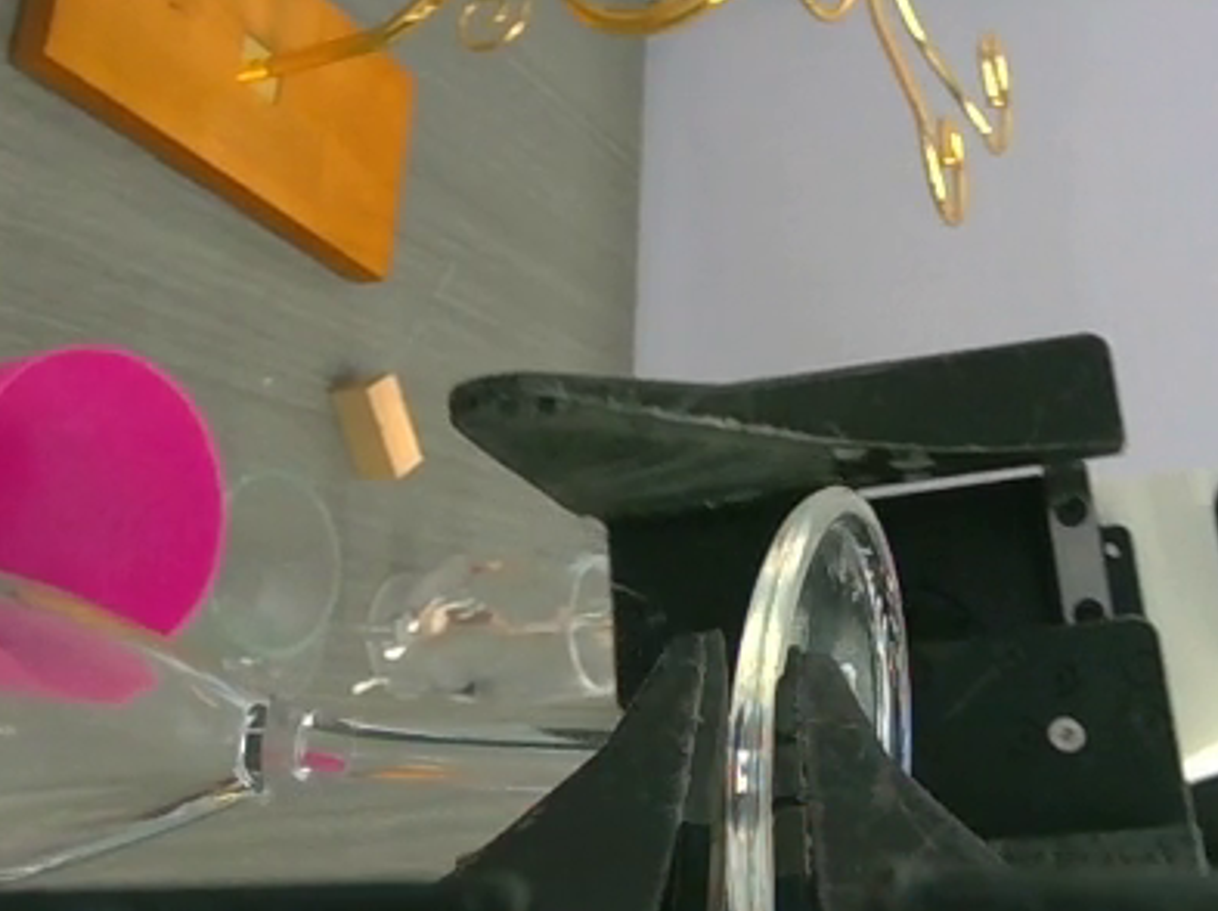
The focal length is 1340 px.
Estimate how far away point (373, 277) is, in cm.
68.9
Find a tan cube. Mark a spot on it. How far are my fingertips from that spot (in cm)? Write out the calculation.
Where the fingertips would meet: at (735, 674), depth ≈ 14.9 cm
Tan cube: at (376, 429), depth ≈ 68.0 cm
Ahead = object depth − fingertip depth = 68.0 − 14.9 = 53.1 cm
Right of the fingertips ≈ -19.4 cm
Down from the fingertips ≈ -5.9 cm
Total distance = √(ahead² + right² + down²) = √(53.1² + (-19.4)² + (-5.9)²) = 56.8 cm
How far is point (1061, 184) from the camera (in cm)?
93.9
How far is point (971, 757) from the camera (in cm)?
23.8
